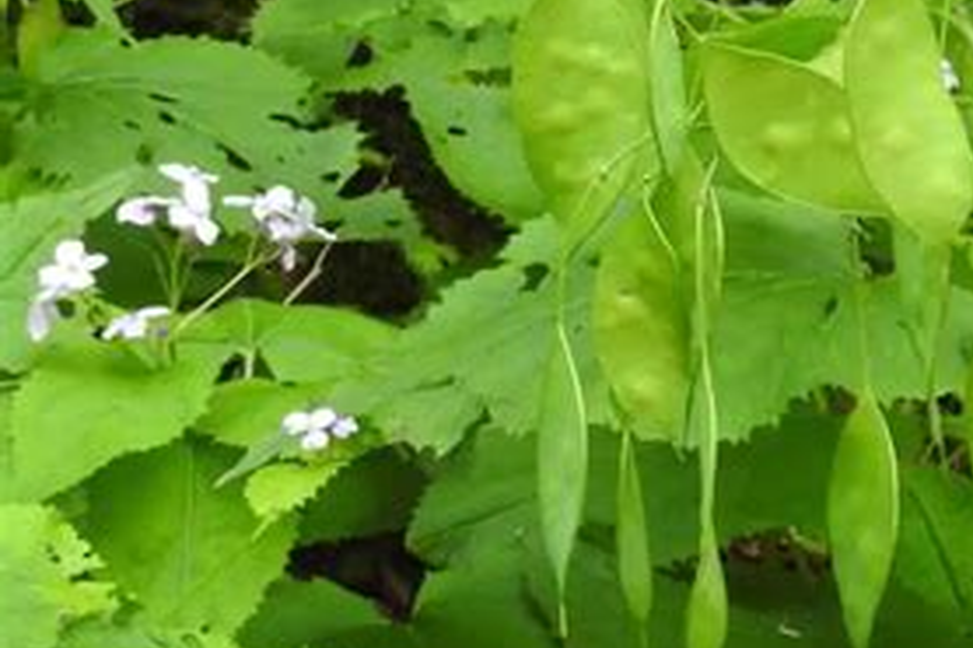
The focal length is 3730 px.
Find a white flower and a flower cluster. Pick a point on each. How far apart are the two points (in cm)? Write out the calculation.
White flower: pixel (281, 218), depth ≈ 83.3 cm
Flower cluster: pixel (190, 225), depth ≈ 80.4 cm
Difference across the image ≈ 1.6 cm
Depth difference = 83.3 − 80.4 = 2.9 cm
Straight-line distance = √(difference across the image² + depth difference²) = √(1.6² + 2.9²) = 3.3 cm
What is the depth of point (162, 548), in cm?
72.5
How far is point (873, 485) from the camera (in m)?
0.584
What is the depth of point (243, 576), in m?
0.720
